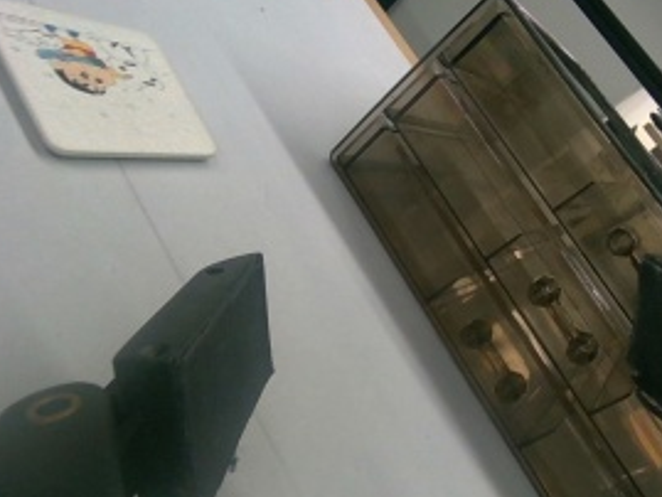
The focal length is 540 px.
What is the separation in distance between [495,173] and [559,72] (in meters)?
0.043

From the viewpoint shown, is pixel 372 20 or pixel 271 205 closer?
pixel 271 205

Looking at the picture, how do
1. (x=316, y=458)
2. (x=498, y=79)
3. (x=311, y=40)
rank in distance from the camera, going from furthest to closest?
(x=311, y=40) → (x=498, y=79) → (x=316, y=458)

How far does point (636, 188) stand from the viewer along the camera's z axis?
173 millimetres

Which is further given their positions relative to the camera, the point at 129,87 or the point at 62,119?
the point at 129,87

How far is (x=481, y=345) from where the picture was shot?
21.6 centimetres

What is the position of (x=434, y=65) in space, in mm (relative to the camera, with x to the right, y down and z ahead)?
(42, -75, 215)

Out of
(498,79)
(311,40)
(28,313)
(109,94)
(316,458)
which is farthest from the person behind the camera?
(311,40)

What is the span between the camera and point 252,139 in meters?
0.224

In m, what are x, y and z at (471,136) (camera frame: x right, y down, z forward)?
(0.056, -0.045, 0.210)

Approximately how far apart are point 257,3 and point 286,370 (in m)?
0.222

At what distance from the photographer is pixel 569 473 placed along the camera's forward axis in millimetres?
199

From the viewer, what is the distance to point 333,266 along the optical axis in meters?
0.209

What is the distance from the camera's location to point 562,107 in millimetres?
186

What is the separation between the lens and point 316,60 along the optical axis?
0.311m

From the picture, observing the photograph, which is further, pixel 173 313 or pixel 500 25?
pixel 500 25

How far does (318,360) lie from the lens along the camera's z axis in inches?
6.92

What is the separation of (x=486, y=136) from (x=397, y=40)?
11.82 inches

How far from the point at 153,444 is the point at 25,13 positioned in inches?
6.30

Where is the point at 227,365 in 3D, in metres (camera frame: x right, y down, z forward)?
(-0.015, 0.018, 0.083)

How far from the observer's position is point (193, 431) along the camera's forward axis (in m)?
0.070

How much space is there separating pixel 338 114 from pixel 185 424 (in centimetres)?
24.1

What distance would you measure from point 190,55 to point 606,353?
0.668 ft
